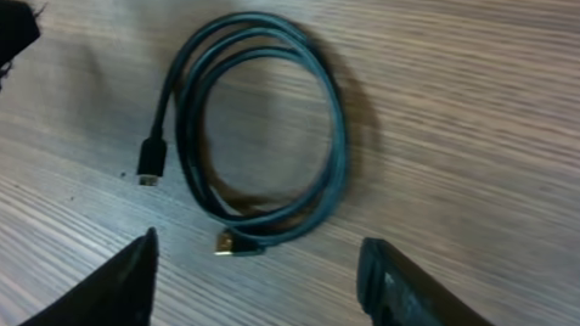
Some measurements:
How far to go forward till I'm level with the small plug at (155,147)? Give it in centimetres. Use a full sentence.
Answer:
The remaining forward travel before the fingers are even with the small plug at (155,147) is 12.3 cm.
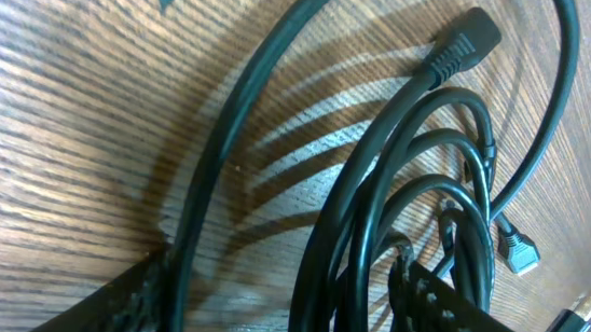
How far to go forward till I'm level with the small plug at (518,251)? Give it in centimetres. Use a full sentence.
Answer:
The remaining forward travel before the fingers are even with the small plug at (518,251) is 9.1 cm.
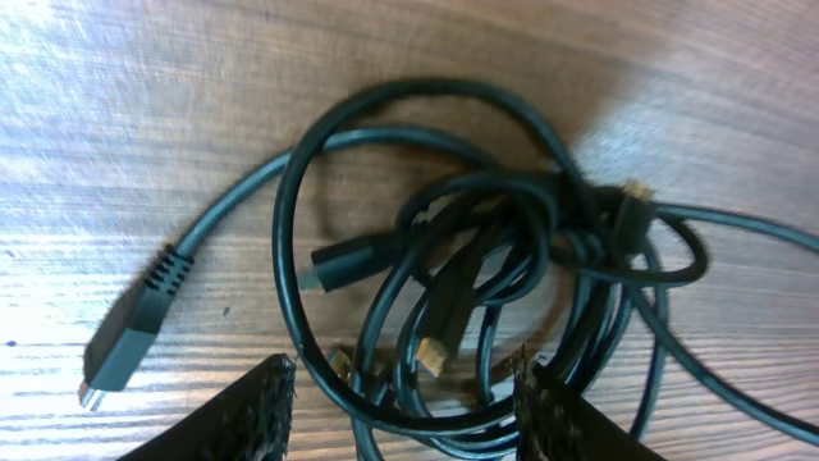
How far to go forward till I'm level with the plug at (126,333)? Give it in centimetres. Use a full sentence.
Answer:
The remaining forward travel before the fingers are even with the plug at (126,333) is 2.2 cm.
